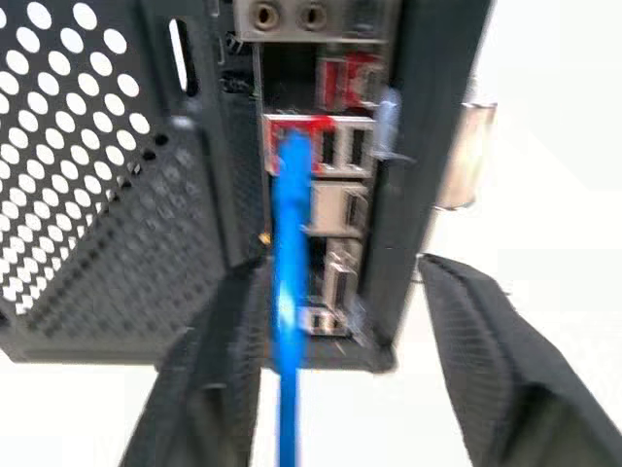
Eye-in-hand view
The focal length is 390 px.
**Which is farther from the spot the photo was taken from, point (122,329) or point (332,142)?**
Point (122,329)

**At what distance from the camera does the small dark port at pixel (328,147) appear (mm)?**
123 mm

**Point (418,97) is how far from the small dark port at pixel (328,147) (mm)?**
31 mm

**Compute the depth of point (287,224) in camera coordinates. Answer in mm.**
97 mm

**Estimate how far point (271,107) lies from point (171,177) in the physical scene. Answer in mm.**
42 mm

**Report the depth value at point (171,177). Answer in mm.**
129 mm

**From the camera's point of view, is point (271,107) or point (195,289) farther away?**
Point (195,289)

